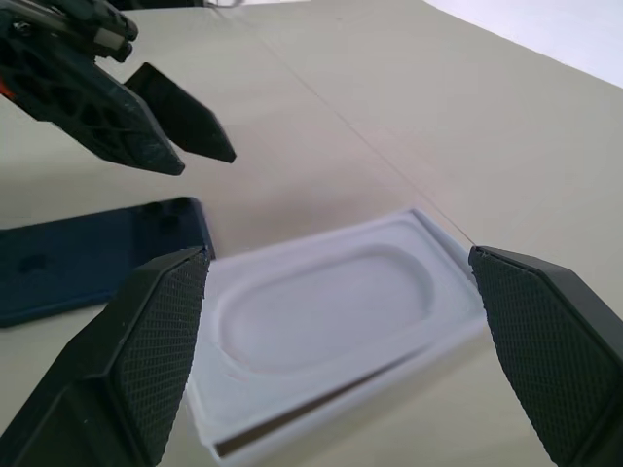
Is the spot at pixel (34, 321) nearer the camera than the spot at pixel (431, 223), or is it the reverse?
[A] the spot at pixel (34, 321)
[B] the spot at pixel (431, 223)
[A]
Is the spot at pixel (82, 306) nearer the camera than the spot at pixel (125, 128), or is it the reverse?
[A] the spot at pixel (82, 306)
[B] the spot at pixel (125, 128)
[B]
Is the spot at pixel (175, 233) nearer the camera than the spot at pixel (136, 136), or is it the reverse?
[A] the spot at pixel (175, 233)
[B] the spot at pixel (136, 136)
[B]
